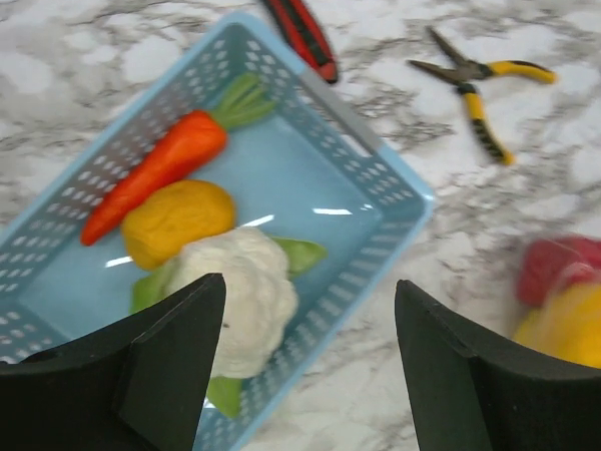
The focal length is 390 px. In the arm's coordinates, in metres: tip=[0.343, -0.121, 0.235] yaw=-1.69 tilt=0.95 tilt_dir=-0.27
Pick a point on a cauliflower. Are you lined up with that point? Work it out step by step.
Cauliflower: at (261, 303)
Going straight down, the gripper lands at: (273, 277)
Offset right in the picture ≈ -0.010 m
Offset up in the picture ≈ -0.018 m
Picture right, in the arm's axes = (cos(yaw), sin(yaw)) = (cos(-1.69), sin(-1.69)) = (-0.119, -0.993)
Picture up, in the arm's axes = (-sin(yaw), cos(yaw)) = (0.993, -0.119)
Move = offset right × picture right + offset up × picture up = -0.010 × (-0.119, -0.993) + (-0.018) × (0.993, -0.119) = (-0.017, 0.012) m
Goal = tip + move = (0.343, -0.121) + (-0.017, 0.012) = (0.326, -0.109) m
Length of the move = √((-0.017)² + 0.012²) = 0.021 m
Lined up (within 0.02 m)? 0.021 ≥ 0.02, so no
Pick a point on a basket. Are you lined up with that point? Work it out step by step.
Basket: at (308, 174)
Going straight down, the gripper lands at: (273, 277)
Offset right in the picture ≈ 0.036 m
Offset up in the picture ≈ 0.092 m
Picture right, in the arm's axes = (cos(yaw), sin(yaw)) = (cos(-1.69), sin(-1.69)) = (-0.119, -0.993)
Picture up, in the arm's axes = (-sin(yaw), cos(yaw)) = (0.993, -0.119)
Move = offset right × picture right + offset up × picture up = 0.036 × (-0.119, -0.993) + 0.092 × (0.993, -0.119) = (0.087, -0.047) m
Goal = tip + move = (0.343, -0.121) + (0.087, -0.047) = (0.430, -0.168) m
Length of the move = √(0.087² + (-0.047)²) = 0.099 m
Lined up (within 0.02 m)? 0.099 ≥ 0.02, so no
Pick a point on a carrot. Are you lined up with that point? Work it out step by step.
Carrot: at (196, 139)
Going straight down, the gripper lands at: (273, 277)
Offset right in the picture ≈ -0.060 m
Offset up in the picture ≈ 0.109 m
Picture right, in the arm's axes = (cos(yaw), sin(yaw)) = (cos(-1.69), sin(-1.69)) = (-0.119, -0.993)
Picture up, in the arm's axes = (-sin(yaw), cos(yaw)) = (0.993, -0.119)
Move = offset right × picture right + offset up × picture up = -0.060 × (-0.119, -0.993) + 0.109 × (0.993, -0.119) = (0.115, 0.047) m
Goal = tip + move = (0.343, -0.121) + (0.115, 0.047) = (0.458, -0.074) m
Length of the move = √(0.115² + 0.047²) = 0.124 m
Lined up (within 0.02 m)? 0.124 ≥ 0.02, so no
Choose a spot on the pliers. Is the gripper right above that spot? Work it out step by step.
Pliers: at (468, 69)
Going straight down, the gripper lands at: (273, 277)
Offset right in the picture ≈ 0.197 m
Offset up in the picture ≈ 0.204 m
Picture right, in the arm's axes = (cos(yaw), sin(yaw)) = (cos(-1.69), sin(-1.69)) = (-0.119, -0.993)
Picture up, in the arm's axes = (-sin(yaw), cos(yaw)) = (0.993, -0.119)
Move = offset right × picture right + offset up × picture up = 0.197 × (-0.119, -0.993) + 0.204 × (0.993, -0.119) = (0.179, -0.220) m
Goal = tip + move = (0.343, -0.121) + (0.179, -0.220) = (0.522, -0.341) m
Length of the move = √(0.179² + (-0.220)²) = 0.284 m
Lined up (within 0.02 m)? 0.284 ≥ 0.02, so no
